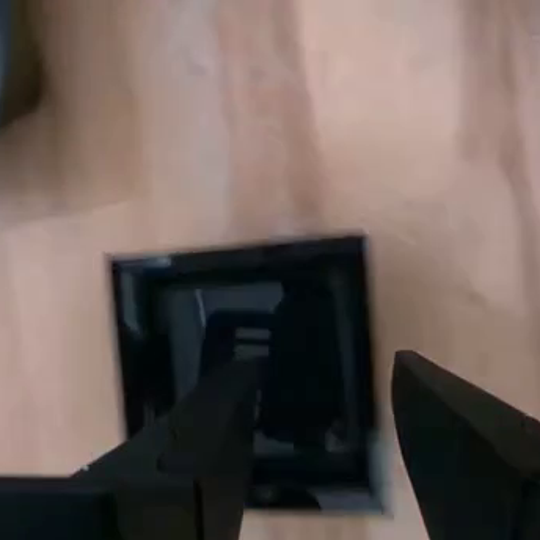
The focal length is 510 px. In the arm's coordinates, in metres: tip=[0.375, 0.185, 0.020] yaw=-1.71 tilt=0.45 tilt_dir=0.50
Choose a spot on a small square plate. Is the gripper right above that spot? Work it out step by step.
Small square plate: pixel (308, 369)
Spot straight below the gripper: (329, 362)
Offset right in the picture ≈ -0.005 m
Offset up in the picture ≈ -0.002 m
Picture right, in the arm's axes = (cos(yaw), sin(yaw)) = (cos(-1.71), sin(-1.71)) = (-0.139, -0.990)
Picture up, in the arm's axes = (-sin(yaw), cos(yaw)) = (0.990, -0.139)
Move = offset right * picture right + offset up * picture up = -0.005 * (-0.139, -0.990) + (-0.002) * (0.990, -0.139) = (-0.001, 0.005) m
New position = tip + move = (0.375, 0.185) + (-0.001, 0.005) = (0.374, 0.190) m
Distance to move = sqrt((-0.001)^2 + 0.005^2) = 0.005 m
Lined up (within 0.02 m)? 0.005 < 0.02, so yes
